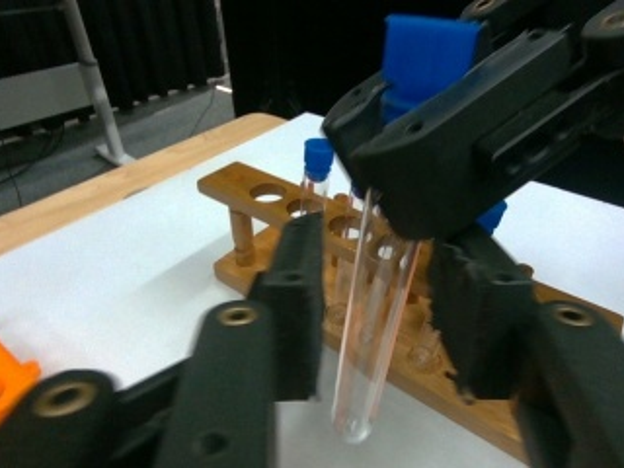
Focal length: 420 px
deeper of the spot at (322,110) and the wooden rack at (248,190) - the spot at (322,110)
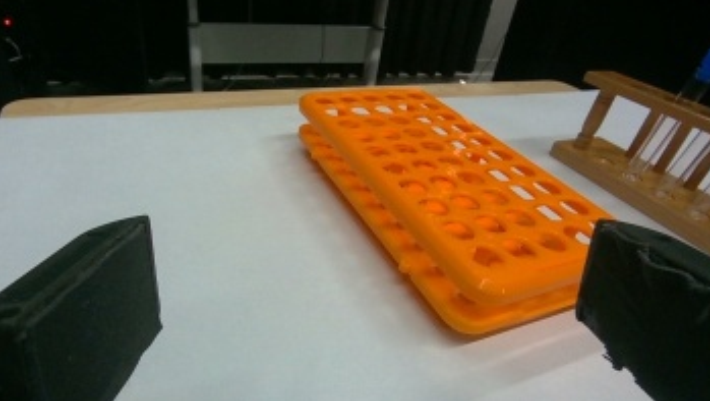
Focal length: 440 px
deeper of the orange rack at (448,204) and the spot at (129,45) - the spot at (129,45)
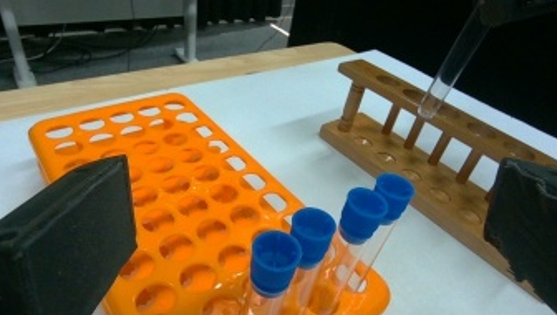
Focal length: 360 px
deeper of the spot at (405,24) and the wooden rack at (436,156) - the spot at (405,24)
